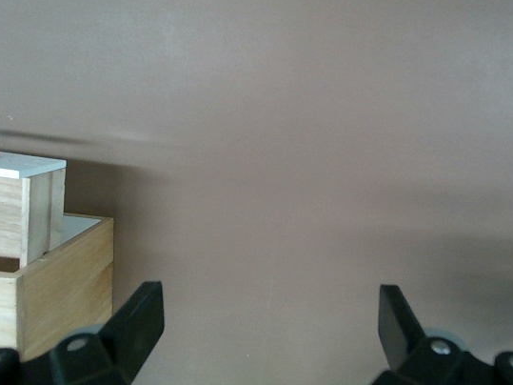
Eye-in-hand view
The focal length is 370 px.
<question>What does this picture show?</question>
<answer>A light wooden box-like structure with a pale top piece sits at the left beside a plain greyish-beige surface, with two black gripper fingers at the bottom.</answer>
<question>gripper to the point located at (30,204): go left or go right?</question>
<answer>left</answer>
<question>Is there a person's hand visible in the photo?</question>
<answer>No, there isn't.</answer>
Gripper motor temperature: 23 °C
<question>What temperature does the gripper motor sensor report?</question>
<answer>23 °C</answer>
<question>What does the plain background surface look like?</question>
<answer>Smooth, slightly shiny and greyish-beige</answer>
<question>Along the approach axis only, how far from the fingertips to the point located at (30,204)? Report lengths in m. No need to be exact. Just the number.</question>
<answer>0.26</answer>
